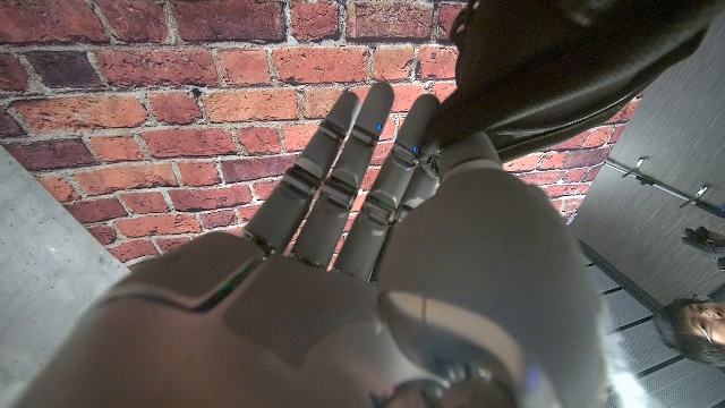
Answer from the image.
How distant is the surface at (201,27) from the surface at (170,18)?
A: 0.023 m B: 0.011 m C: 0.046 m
C
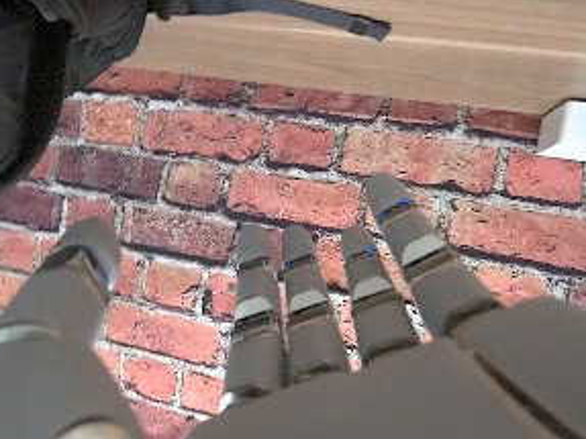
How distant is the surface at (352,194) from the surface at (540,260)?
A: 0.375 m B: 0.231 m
B
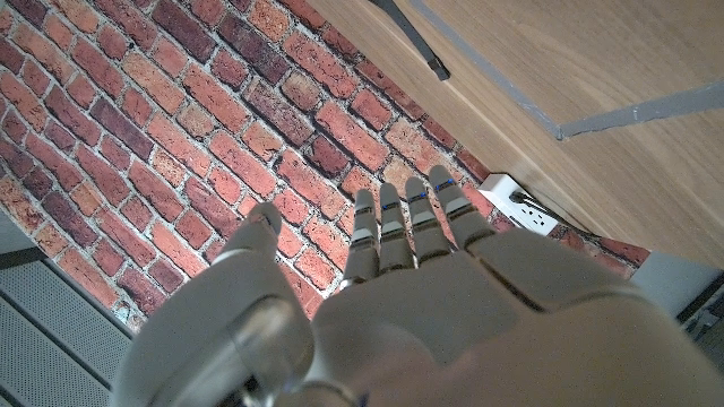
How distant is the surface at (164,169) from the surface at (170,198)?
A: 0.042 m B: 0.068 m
B
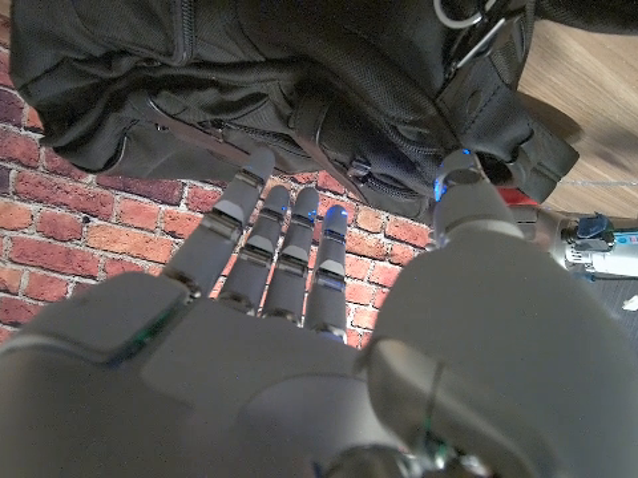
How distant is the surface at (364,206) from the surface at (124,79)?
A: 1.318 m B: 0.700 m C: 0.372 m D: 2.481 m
B
